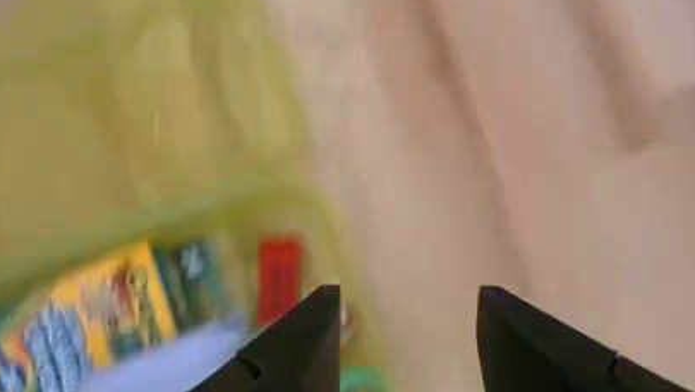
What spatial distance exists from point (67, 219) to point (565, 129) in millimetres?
257

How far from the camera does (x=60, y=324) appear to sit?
25.9cm

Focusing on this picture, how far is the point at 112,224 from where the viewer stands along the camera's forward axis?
286 mm

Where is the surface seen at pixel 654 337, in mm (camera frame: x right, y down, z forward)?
(145, 67, 257)

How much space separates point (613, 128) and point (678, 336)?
0.10 metres

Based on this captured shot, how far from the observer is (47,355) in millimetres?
258

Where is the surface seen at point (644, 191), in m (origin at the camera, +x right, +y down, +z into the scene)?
(0.146, -0.002, 0.269)

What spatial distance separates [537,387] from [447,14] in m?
0.25

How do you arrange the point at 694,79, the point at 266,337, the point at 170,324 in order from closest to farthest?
the point at 266,337 < the point at 170,324 < the point at 694,79

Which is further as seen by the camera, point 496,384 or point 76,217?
point 76,217

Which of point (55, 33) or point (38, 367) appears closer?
point (38, 367)

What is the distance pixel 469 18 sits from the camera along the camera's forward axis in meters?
0.29

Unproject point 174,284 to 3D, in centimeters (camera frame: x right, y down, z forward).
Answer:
(-8.0, 4.1, 25.9)

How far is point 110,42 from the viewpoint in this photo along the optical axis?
31.1 cm

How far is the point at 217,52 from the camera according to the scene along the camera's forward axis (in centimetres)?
30.3

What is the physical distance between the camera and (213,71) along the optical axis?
0.990 feet

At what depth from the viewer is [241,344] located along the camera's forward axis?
0.24 meters

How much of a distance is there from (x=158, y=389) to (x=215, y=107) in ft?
0.47

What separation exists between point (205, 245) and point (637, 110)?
0.23 meters

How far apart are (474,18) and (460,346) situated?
16.8 centimetres

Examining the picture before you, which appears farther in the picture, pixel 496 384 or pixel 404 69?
pixel 404 69

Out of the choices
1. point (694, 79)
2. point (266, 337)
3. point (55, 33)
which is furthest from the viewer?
point (55, 33)

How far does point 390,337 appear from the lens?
0.27 metres
